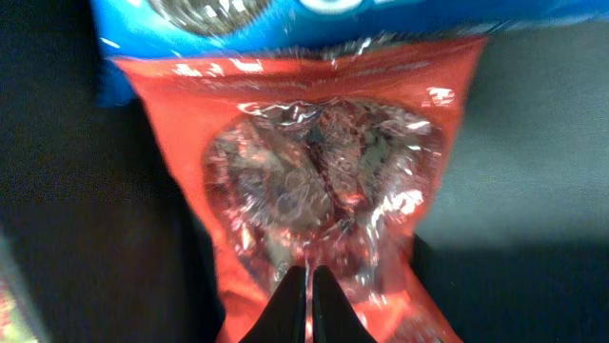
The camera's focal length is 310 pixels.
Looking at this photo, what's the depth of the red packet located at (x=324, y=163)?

101 millimetres

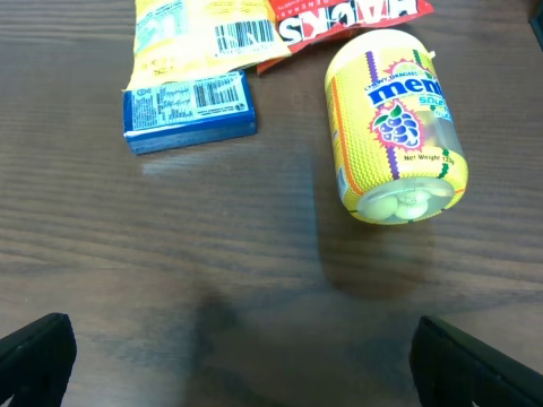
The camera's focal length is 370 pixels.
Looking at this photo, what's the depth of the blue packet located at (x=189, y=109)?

212 millimetres

